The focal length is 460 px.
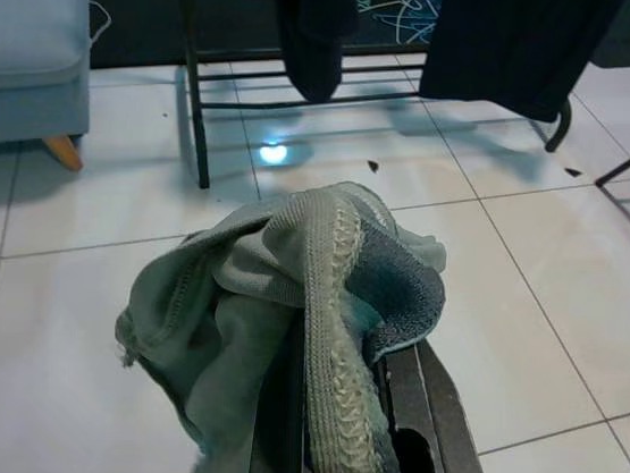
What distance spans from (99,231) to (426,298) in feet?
3.19

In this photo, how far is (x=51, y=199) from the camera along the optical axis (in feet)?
3.18

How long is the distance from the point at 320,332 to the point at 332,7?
0.79 meters

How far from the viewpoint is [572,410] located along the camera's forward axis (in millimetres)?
847

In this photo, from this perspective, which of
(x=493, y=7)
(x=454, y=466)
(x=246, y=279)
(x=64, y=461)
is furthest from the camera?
(x=493, y=7)

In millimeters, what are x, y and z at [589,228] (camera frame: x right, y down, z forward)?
(665, -20, 1095)

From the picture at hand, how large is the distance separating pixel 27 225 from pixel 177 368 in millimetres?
959

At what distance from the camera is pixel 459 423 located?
0.07 metres

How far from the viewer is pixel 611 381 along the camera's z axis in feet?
2.90

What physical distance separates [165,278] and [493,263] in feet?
3.20

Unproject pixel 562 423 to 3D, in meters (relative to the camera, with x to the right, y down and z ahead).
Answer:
(0.452, 0.342, 0.833)

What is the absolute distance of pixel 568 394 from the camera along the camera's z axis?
0.86 m

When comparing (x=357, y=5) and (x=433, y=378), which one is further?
(x=357, y=5)

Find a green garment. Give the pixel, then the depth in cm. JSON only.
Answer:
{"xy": [292, 297], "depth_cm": 9.3}

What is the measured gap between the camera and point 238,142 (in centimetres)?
112.7

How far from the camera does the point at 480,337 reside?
2.955ft

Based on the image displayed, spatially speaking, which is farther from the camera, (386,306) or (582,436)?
(582,436)

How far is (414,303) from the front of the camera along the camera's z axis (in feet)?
0.27
